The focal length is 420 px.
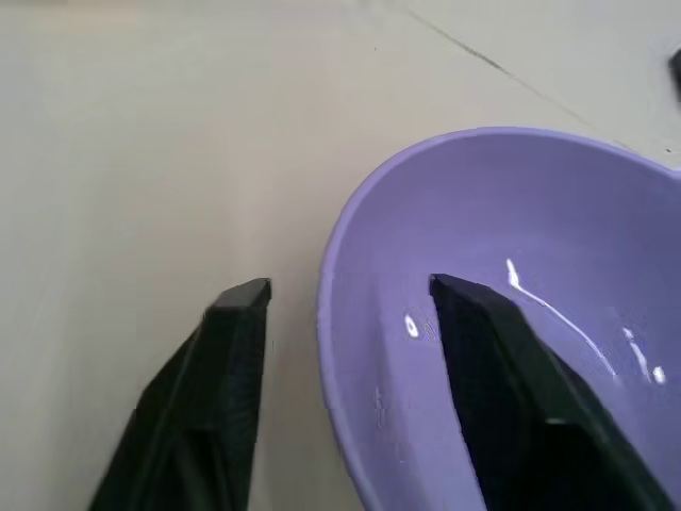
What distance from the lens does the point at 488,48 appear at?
260 mm

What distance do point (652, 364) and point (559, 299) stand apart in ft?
0.118

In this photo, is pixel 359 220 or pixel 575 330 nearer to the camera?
pixel 359 220

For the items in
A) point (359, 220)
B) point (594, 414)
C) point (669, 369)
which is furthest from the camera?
point (669, 369)

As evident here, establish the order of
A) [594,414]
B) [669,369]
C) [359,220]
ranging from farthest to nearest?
[669,369]
[359,220]
[594,414]

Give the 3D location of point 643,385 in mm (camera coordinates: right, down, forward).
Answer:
(107, 45, 143)

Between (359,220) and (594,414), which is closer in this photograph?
(594,414)

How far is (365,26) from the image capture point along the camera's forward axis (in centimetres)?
25.1

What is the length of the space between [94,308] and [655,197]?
0.625ft

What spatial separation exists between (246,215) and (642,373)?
0.156m

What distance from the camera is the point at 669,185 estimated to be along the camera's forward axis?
5.16 inches

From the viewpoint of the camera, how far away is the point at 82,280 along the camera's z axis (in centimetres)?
14.7

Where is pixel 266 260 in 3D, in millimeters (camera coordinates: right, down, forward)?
(-26, 2, 158)

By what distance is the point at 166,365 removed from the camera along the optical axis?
2.68 inches

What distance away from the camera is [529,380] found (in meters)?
0.062

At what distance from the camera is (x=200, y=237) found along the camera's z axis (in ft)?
0.533

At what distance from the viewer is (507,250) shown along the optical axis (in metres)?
0.151

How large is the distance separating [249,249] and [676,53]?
0.336m

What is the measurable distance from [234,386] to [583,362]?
134mm

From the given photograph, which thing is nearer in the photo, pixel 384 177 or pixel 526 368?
pixel 526 368

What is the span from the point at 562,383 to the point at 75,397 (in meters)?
0.129

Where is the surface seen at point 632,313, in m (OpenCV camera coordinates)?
(0.106, 0.021, 0.147)

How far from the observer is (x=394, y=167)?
10.7 cm
